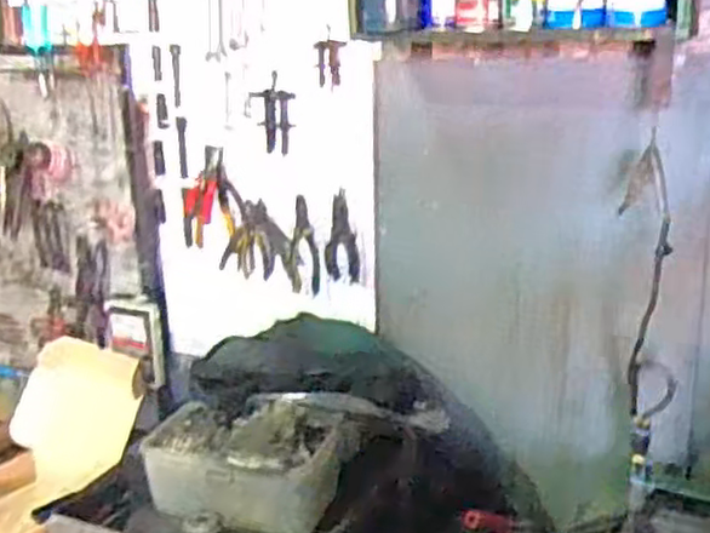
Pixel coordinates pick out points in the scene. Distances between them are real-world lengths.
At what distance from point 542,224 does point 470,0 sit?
391 mm

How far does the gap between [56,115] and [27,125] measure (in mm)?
76

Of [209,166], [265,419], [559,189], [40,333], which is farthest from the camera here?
[40,333]

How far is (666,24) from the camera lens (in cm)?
112.2

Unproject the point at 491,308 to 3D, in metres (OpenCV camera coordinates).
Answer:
(0.237, 0.072, 1.486)

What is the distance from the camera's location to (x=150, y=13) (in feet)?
5.140

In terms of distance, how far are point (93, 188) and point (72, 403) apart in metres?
0.439

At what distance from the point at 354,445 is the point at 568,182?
53.4 centimetres

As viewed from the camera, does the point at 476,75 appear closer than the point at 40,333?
Yes

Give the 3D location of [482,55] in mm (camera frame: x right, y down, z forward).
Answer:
(207, -343, 1368)

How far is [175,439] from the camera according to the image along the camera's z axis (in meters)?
1.261

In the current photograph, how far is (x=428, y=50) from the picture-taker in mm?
1405

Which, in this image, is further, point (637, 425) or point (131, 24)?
point (131, 24)

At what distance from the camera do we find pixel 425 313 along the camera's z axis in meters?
1.540

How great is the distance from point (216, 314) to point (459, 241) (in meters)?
0.498

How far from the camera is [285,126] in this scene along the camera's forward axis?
4.954 ft

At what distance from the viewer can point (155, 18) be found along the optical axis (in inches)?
61.70

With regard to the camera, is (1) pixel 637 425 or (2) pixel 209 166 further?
(2) pixel 209 166

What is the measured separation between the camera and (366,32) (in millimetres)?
1316

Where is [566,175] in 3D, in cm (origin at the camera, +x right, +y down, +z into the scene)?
(33.7, -14.7, 135.6)

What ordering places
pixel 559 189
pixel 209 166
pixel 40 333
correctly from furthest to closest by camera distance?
pixel 40 333, pixel 209 166, pixel 559 189

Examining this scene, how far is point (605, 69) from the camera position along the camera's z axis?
127.5cm

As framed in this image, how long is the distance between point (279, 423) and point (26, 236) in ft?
2.873
